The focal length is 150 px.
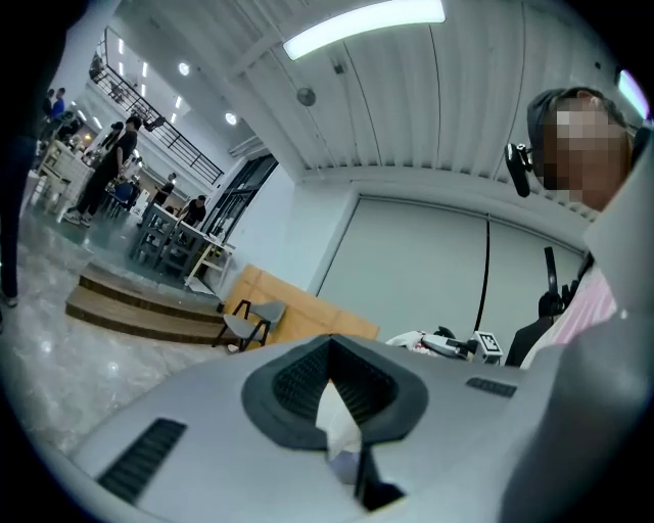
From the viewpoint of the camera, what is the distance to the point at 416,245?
1.35 meters

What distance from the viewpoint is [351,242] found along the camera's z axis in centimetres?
164.1

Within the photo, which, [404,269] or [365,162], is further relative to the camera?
[365,162]

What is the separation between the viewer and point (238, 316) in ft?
4.77

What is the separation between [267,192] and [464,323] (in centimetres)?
314.5

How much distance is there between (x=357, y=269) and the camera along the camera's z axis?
4.928ft

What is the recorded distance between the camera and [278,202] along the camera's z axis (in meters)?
2.19

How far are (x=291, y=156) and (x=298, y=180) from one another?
1.188ft

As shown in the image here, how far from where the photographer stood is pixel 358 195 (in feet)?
5.91

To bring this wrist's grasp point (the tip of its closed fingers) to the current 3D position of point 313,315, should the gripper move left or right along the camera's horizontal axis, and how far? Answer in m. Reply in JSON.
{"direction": "left", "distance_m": 0.129}

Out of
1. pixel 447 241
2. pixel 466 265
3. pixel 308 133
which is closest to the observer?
pixel 466 265

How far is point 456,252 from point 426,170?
35.23 inches

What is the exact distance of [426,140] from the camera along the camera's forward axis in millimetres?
1032

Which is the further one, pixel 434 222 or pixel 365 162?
pixel 365 162

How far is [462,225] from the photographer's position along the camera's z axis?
122.6cm

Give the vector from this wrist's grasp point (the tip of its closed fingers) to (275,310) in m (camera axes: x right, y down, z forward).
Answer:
(-0.475, 0.375, 1.209)

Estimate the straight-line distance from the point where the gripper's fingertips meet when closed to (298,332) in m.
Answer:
1.31

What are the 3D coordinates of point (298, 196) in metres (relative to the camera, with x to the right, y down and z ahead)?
(-0.398, -0.926, 2.048)

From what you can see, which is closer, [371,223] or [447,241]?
[447,241]

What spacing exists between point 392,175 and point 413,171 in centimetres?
22.3

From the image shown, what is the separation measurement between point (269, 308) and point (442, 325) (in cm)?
151.0

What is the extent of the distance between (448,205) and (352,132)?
1.26 metres

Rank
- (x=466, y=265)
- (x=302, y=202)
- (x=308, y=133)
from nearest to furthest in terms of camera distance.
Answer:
(x=466, y=265) → (x=308, y=133) → (x=302, y=202)

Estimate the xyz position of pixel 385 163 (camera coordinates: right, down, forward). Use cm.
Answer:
(65.8, -111.4, 150.6)

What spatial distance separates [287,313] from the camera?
4.516 ft

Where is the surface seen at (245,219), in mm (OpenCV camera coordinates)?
(-1389, -743, 2405)

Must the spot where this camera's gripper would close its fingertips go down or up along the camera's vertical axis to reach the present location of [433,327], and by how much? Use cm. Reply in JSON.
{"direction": "down", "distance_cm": 47.4}
